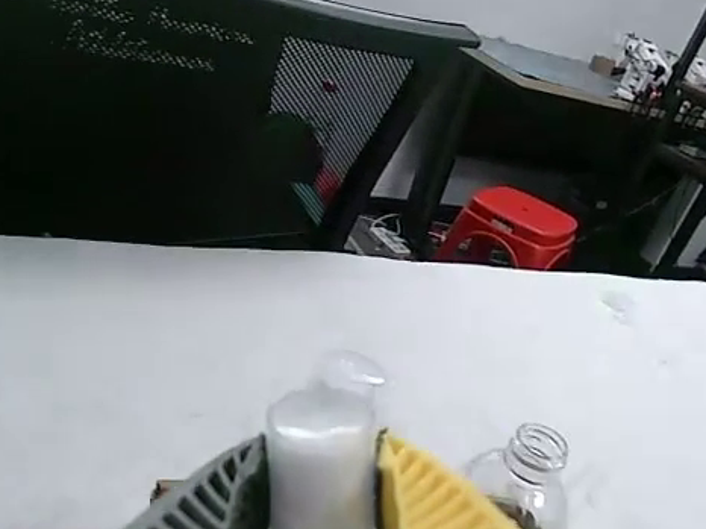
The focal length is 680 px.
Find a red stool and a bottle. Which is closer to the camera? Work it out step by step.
Red stool: at (503, 217), depth ≈ 165.1 cm
Bottle: at (517, 475), depth ≈ 23.5 cm
Compare the depths: 23.5 < 165.1
Closer: bottle
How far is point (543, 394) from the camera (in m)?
0.465
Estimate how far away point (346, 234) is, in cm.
71.7
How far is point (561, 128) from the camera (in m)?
2.066
